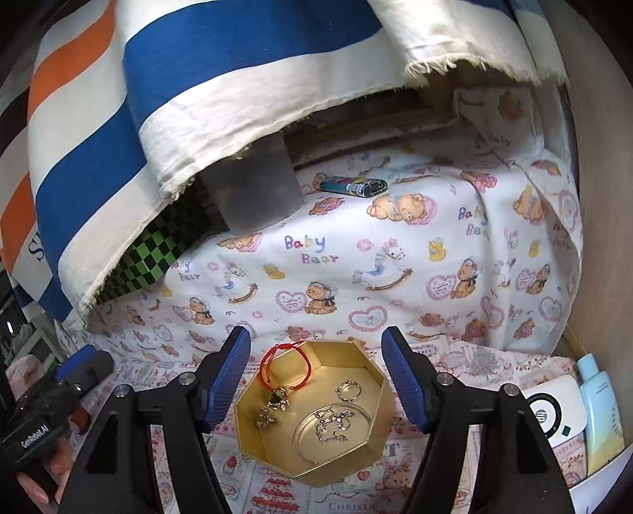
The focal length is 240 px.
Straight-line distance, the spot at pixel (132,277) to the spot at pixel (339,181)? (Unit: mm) 226 millimeters
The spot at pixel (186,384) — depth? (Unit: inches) 2.6 inches
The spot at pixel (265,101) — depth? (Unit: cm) 11.4 centimeters
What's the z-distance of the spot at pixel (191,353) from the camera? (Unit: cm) 28.7 centimeters
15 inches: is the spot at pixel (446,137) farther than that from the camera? no
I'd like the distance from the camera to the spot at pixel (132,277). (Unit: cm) 19.7 centimeters
